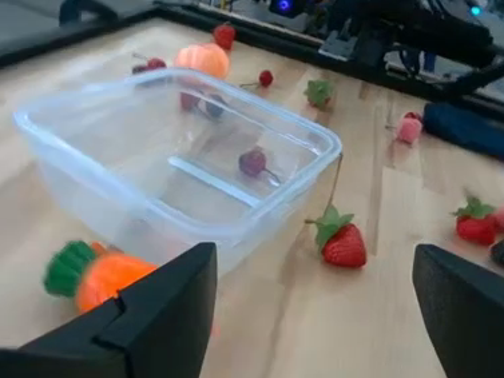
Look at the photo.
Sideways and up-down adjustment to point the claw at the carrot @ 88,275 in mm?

left: 116, down: 74

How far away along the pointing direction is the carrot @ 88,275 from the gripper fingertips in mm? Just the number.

113

